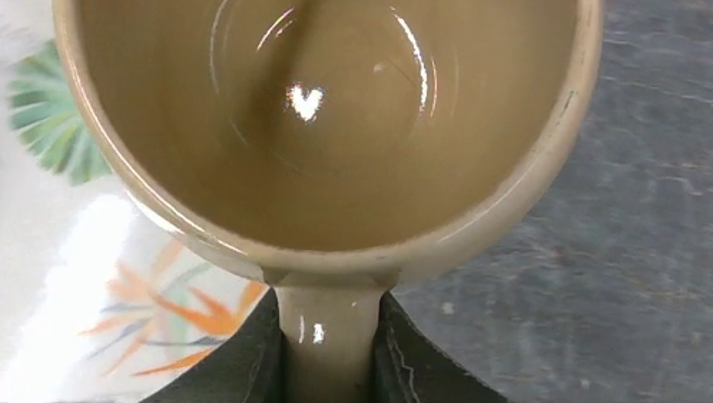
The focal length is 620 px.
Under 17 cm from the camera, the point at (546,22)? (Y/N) Y
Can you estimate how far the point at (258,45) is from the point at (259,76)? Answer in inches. 0.3
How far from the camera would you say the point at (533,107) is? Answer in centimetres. 10.8
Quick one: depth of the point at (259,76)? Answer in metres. 0.144
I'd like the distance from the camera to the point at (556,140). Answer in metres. 0.098
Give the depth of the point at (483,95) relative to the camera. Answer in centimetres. 12.9
